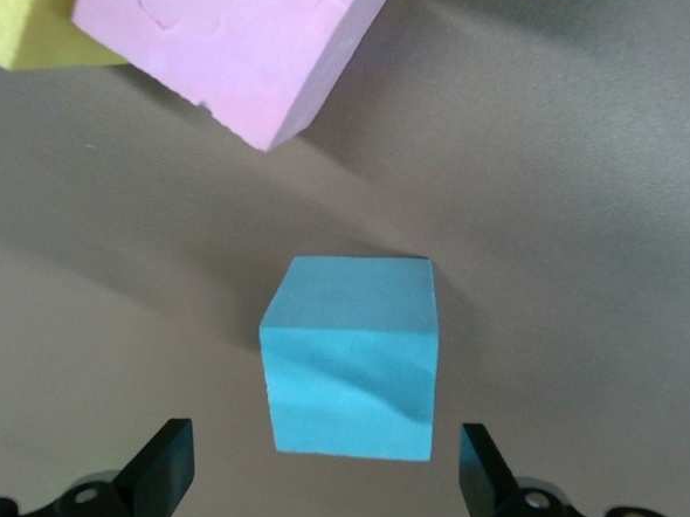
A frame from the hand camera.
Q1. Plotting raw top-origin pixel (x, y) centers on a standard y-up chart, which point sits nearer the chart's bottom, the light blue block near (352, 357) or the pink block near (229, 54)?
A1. The pink block

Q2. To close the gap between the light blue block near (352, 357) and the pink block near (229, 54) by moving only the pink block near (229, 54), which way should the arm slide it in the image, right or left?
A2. Right

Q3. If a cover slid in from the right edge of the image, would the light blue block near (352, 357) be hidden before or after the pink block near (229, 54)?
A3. Before

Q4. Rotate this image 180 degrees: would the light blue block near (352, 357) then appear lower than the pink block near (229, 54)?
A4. No

